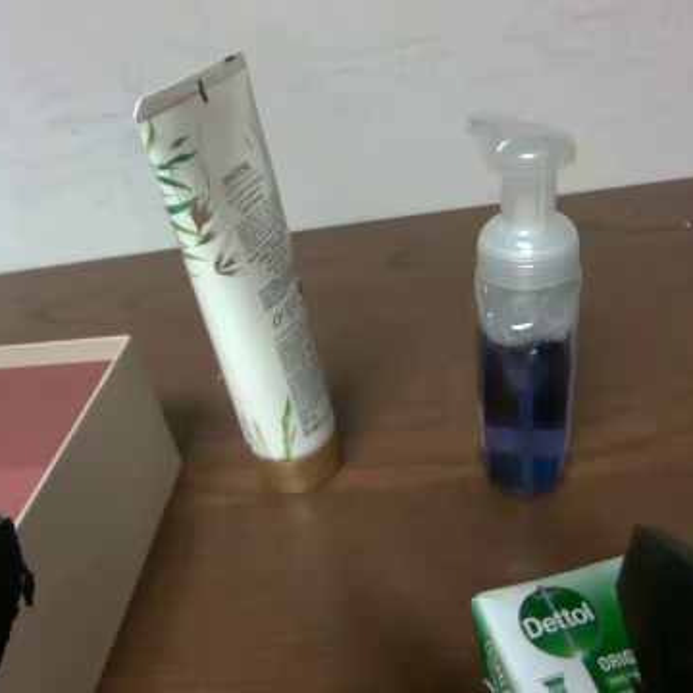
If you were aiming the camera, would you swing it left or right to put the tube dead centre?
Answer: left
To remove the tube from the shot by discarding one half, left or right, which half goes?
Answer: left
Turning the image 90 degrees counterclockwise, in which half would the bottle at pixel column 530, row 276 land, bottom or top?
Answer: top
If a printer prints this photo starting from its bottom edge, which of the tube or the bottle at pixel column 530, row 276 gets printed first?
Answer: the bottle
